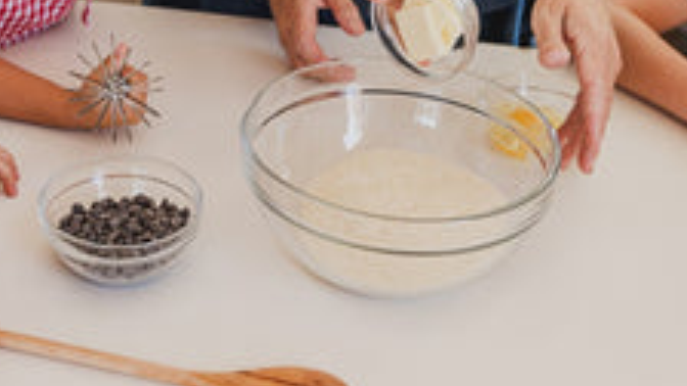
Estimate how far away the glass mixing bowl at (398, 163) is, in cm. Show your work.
Edges: (245, 173), (559, 173)
Real span ≈ 28.2 cm
Span in pixels = 559 - 245 = 314 px
Focal length ≈ 1230 px
Distance = focal length · real span / span in pixels = 1230 · 28.2 / 314 = 110.5 cm
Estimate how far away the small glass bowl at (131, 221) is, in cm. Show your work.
Edges: (38, 212), (202, 212)
Real span ≈ 14.2 cm
Span in pixels = 202 - 38 = 164 px
Distance = focal length · real span / span in pixels = 1230 · 14.2 / 164 = 106.5 cm
